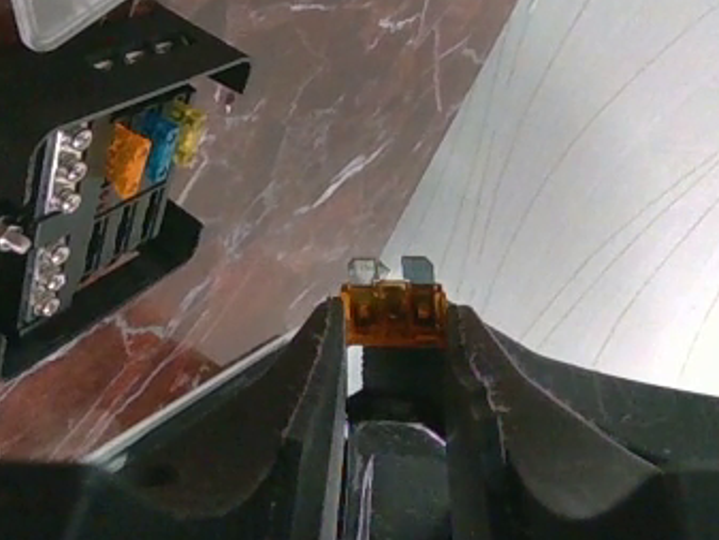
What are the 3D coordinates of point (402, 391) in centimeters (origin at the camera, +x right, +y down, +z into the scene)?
(0.7, 2.0, 14.4)

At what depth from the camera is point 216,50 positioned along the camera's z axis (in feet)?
0.80

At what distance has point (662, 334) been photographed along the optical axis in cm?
73.5

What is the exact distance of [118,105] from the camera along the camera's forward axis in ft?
0.67

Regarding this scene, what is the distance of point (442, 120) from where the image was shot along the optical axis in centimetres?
66.2

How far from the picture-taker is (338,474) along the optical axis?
0.411 ft

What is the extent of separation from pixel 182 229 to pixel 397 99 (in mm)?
266

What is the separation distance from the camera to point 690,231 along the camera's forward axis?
27.89 inches

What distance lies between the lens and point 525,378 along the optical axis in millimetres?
106

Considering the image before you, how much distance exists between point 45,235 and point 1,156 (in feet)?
0.13

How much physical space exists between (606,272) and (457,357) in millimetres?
656

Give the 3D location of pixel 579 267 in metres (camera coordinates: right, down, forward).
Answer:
(0.198, -0.002, 0.745)

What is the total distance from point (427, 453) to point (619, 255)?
62.1cm

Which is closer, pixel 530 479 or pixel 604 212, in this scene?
pixel 530 479

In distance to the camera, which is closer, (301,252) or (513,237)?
(301,252)

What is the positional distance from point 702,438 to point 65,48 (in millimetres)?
188

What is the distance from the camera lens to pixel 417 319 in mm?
145

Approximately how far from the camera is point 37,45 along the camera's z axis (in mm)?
184

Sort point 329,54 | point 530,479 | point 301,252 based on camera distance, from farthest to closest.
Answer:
point 301,252, point 329,54, point 530,479

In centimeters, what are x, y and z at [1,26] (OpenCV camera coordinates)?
(-8.7, -5.9, 20.2)

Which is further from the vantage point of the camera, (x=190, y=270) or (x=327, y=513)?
(x=190, y=270)

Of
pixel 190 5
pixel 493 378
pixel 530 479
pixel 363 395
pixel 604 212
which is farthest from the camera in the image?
pixel 604 212

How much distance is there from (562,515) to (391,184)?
1.952ft
